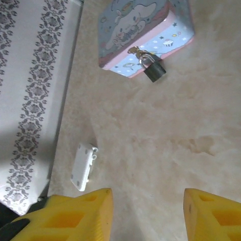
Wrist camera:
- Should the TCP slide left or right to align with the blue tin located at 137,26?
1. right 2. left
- 2
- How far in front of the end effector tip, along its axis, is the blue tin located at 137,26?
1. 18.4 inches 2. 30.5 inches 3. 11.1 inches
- 3
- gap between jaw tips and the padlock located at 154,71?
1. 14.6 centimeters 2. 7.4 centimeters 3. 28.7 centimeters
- 3
